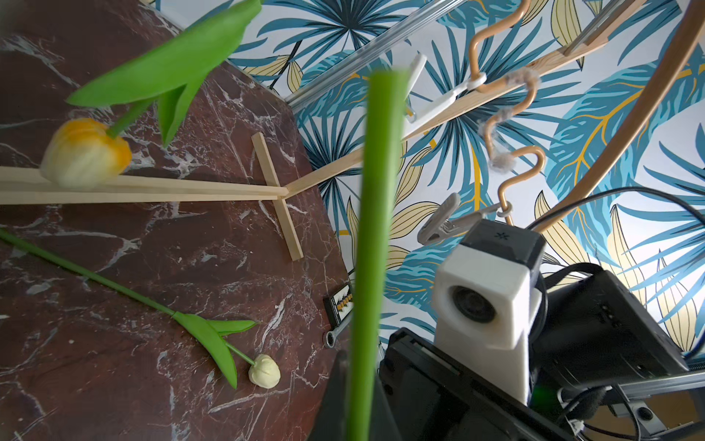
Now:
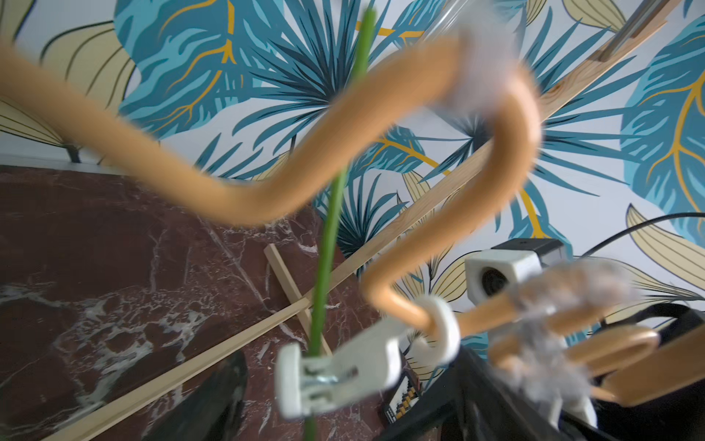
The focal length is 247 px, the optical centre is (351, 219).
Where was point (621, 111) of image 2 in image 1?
[559, 121]
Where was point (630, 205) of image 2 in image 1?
[541, 192]
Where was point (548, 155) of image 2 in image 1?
[502, 138]
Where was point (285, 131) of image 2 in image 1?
[293, 32]
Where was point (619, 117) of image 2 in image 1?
[556, 124]
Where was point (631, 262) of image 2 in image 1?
hidden
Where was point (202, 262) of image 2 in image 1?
[198, 117]
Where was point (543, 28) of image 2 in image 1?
[530, 34]
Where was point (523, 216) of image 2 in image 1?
[471, 182]
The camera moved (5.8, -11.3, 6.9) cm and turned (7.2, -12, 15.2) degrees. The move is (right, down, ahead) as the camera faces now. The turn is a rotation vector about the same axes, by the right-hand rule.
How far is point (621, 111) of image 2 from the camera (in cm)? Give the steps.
Match in image 1: (559, 121)
Lens distortion: small
Corrected for the turn = (559, 121) rotated by (-7.2, 12, -15.2) degrees = (611, 73)
Shift in y = 73 - 111 = -38 px
Pixels from centre = 73 - 219 = -146 px
Depth = (focal length * move down - pixels from centre * move ahead) / shift = (247 * (-11.3) - (-146) * 6.9) / (-38) = (-2791.1 - (-1007.4)) / (-38) = -1783.7 / (-38) = 46.9 cm
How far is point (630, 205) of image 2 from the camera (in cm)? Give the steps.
Match in image 1: (541, 192)
Lens distortion: small
Corrected for the turn = (541, 192) rotated by (-7.2, 12, -15.2) degrees = (621, 155)
Shift in y = 155 - 205 = -50 px
Pixels from centre = 155 - 219 = -64 px
Depth = (focal length * move down - pixels from centre * move ahead) / shift = (247 * (-11.3) - (-64) * 6.9) / (-50) = (-2791.1 - (-441.6)) / (-50) = -2349.5 / (-50) = 47.0 cm
